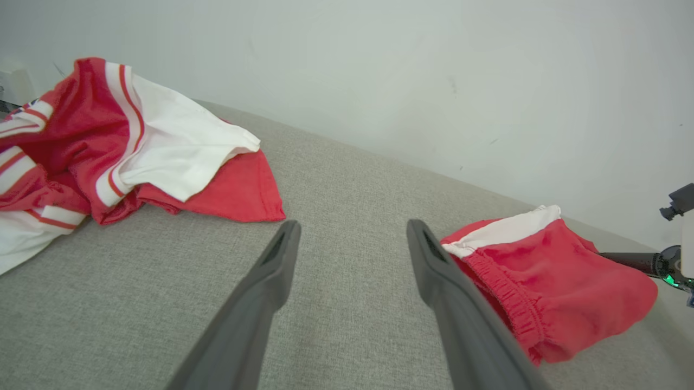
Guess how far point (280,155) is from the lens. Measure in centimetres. 30.6cm.
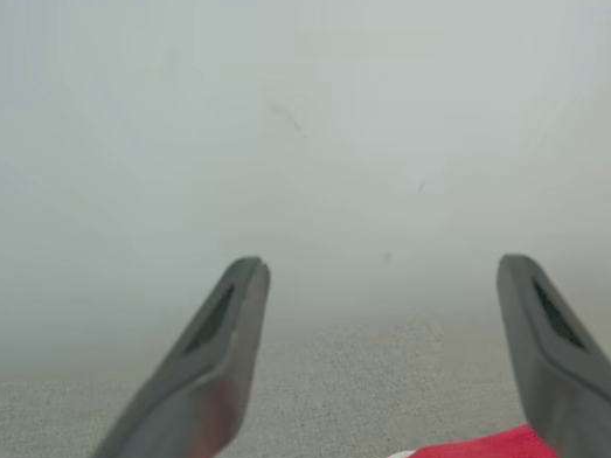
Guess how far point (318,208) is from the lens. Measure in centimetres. 60.7cm.
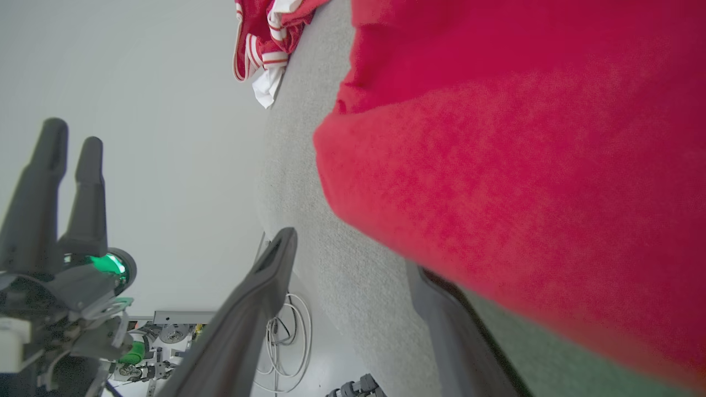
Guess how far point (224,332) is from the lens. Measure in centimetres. 6.5cm.
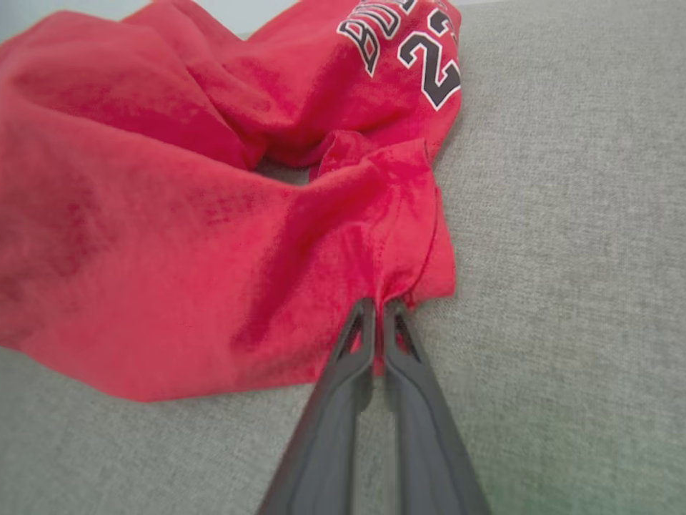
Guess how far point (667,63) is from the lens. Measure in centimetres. 14.2cm.
